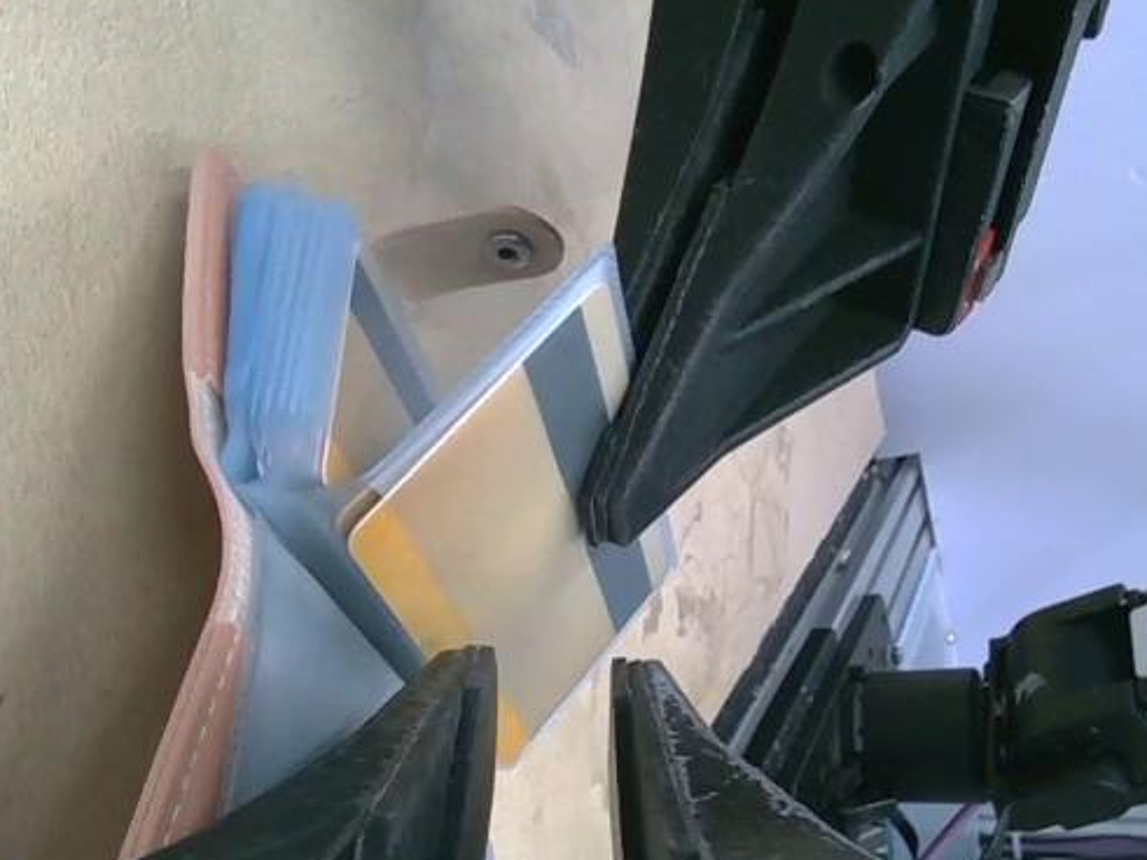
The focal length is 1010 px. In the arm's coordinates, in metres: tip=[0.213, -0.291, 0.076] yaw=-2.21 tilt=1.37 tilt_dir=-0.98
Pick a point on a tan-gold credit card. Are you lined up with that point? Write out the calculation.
Tan-gold credit card: at (498, 515)
Where the gripper would land if lowered vertically: (229, 705)
Offset right in the image ≈ -0.006 m (as if seen from straight overhead; perspective puts the point's pixel right of the landing spot)
Offset up in the image ≈ 0.024 m
Image right, in the arm's axes = (cos(yaw), sin(yaw)) = (cos(-2.21), sin(-2.21)) = (-0.597, -0.803)
Image up, in the arm's axes = (-sin(yaw), cos(yaw)) = (0.803, -0.597)
Move = offset right × image right + offset up × image up = -0.006 × (-0.597, -0.803) + 0.024 × (0.803, -0.597) = (0.023, -0.010) m
Goal = tip + move = (0.213, -0.291) + (0.023, -0.010) = (0.236, -0.301) m
Length of the move = √(0.023² + (-0.010)²) = 0.025 m
Lined up (within 0.02 m)? 0.025 ≥ 0.02, so no
